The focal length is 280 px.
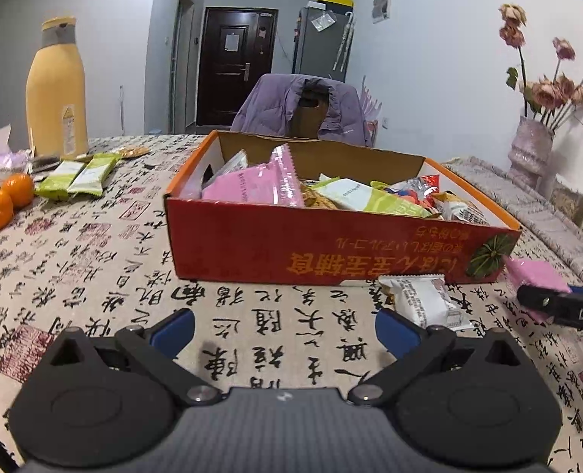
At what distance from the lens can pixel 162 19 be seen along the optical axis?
203.1 centimetres

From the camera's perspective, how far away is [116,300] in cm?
17.5

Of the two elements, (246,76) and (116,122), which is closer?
(116,122)

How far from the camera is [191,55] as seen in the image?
134.92 inches

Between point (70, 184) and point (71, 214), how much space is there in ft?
0.243

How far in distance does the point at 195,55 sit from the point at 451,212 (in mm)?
4660

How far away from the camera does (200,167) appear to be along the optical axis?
25.8cm

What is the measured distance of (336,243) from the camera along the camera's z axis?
7.82 inches

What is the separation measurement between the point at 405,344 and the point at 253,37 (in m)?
4.883

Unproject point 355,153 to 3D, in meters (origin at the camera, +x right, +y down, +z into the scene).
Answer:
(0.093, -0.120, 0.392)

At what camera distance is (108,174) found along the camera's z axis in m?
0.375

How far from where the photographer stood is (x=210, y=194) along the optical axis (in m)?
0.222

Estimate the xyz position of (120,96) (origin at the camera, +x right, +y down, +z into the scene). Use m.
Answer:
(-1.613, -1.343, 2.090)

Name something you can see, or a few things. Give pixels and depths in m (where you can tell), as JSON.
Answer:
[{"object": "white snack packet", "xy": [425, 299], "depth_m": 0.178}, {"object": "tall yellow bottle", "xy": [57, 91]}, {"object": "purple jacket", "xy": [266, 108], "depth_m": 1.102}, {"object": "red cardboard box", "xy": [326, 250], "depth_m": 0.201}]

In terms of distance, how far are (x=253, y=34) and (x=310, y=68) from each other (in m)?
1.949

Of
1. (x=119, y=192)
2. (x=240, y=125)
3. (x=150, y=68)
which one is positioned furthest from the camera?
(x=150, y=68)

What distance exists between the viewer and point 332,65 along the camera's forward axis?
2618mm

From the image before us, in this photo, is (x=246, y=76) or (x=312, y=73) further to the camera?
(x=246, y=76)
